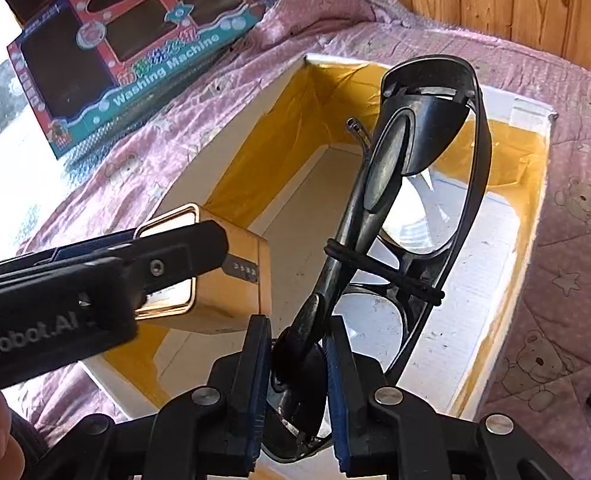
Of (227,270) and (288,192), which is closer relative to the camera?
(227,270)

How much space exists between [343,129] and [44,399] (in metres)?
0.43

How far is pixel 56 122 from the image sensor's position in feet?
1.64

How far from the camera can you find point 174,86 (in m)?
0.55

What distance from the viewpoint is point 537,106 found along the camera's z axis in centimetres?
21.1

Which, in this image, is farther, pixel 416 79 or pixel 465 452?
pixel 416 79

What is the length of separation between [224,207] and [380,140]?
0.660ft

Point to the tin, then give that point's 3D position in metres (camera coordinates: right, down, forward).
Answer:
(230, 275), at (-0.027, 0.015, 0.150)

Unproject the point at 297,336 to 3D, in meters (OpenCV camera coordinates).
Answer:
(0.001, 0.031, 0.116)

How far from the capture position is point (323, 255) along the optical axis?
0.33 m

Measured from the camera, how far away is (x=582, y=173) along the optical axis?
0.30 metres

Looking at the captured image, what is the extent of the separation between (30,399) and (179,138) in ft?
1.28

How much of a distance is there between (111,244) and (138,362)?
145 millimetres

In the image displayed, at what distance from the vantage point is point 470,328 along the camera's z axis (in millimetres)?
256

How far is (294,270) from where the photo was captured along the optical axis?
32.3 cm

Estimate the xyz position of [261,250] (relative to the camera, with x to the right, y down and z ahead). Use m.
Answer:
(-0.016, 0.005, 0.171)

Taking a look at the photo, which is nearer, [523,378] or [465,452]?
[465,452]

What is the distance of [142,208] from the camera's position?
0.42 meters
